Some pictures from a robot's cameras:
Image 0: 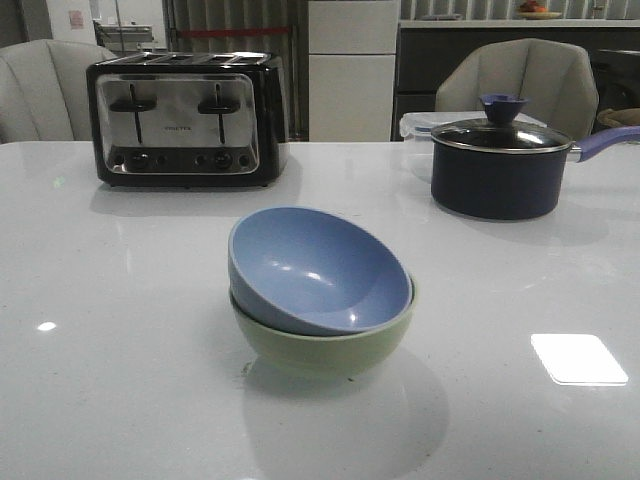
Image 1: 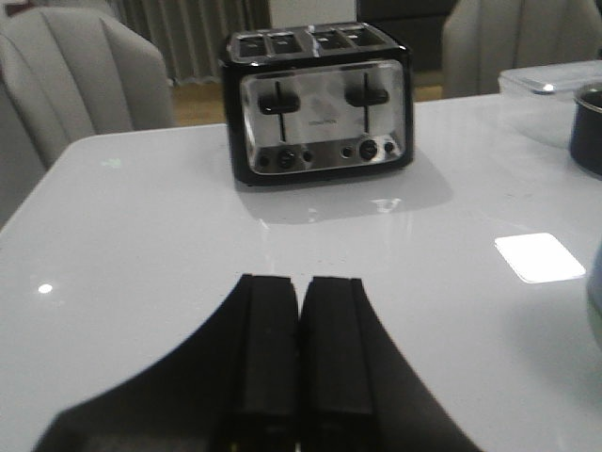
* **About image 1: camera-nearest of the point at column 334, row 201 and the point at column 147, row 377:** point at column 147, row 377
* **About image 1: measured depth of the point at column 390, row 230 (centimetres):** 55
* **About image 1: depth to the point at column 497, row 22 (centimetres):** 161
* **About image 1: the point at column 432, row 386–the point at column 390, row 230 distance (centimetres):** 22
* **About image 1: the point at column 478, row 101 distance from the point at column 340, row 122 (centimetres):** 43
